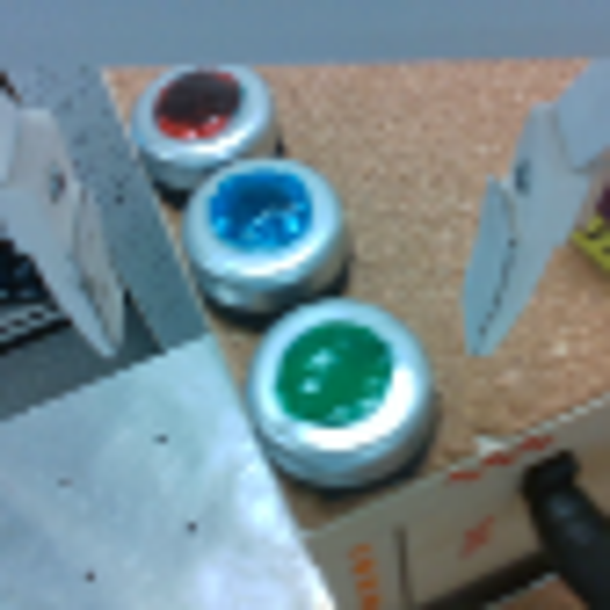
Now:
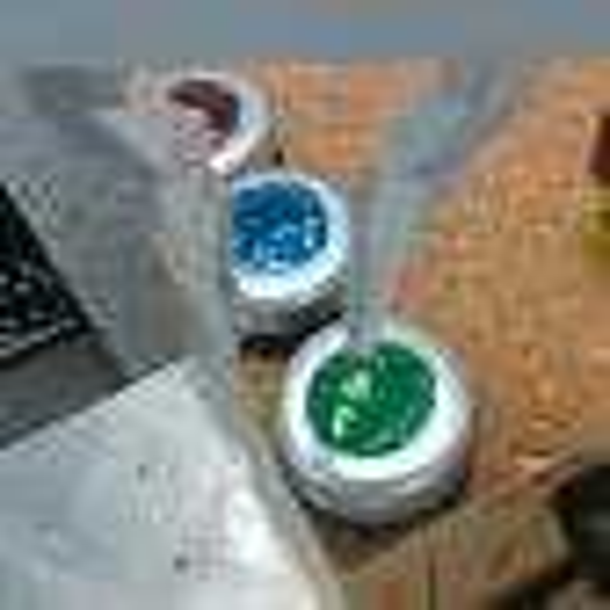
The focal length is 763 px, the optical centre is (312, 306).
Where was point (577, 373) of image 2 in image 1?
[540, 365]
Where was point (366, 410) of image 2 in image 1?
[330, 384]
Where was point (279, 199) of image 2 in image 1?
[270, 186]
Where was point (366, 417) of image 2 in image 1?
[330, 391]
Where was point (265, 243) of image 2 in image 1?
[252, 225]
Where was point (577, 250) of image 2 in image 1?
[553, 248]
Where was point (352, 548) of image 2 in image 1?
[314, 511]
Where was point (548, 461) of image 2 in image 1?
[505, 443]
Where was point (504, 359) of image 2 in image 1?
[471, 347]
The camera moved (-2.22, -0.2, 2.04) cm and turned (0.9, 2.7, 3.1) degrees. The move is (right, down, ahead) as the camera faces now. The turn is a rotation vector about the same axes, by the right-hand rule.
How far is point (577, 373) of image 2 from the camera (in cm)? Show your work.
In image 1: (540, 365)
Lens distortion: small
Corrected for the turn = (540, 365) rotated by (-0.9, -2.7, -3.1) degrees = (505, 365)
Parallax in x = 505 − 577 = -72 px
Pixels from centre = 505 − 312 = 193 px
Depth = (focal length × move right − pixels from centre × move ahead) ÷ parallax = (763 × (-2.22) − 193 × 2.04) ÷ (-72) = (-1693.86 − 393.72) ÷ (-72) = -2087.58 ÷ (-72) = 29.0 cm
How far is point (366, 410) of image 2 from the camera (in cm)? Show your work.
In image 1: (330, 384)
Lens distortion: small
Corrected for the turn = (330, 384) rotated by (-0.9, -2.7, -3.1) degrees = (299, 396)
Parallax in x = 299 − 366 = -67 px
Pixels from centre = 299 − 312 = -13 px
Depth = (focal length × move right − pixels from centre × move ahead) ÷ parallax = (763 × (-2.22) − (-13) × 2.04) ÷ (-67) = (-1693.86 − (-26.52)) ÷ (-67) = -1667.34 ÷ (-67) = 24.9 cm
